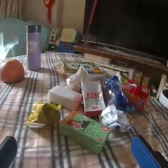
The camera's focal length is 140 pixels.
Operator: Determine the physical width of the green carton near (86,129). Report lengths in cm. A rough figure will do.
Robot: ~5 centimetres
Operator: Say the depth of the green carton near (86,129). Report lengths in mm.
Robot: ~238 millimetres
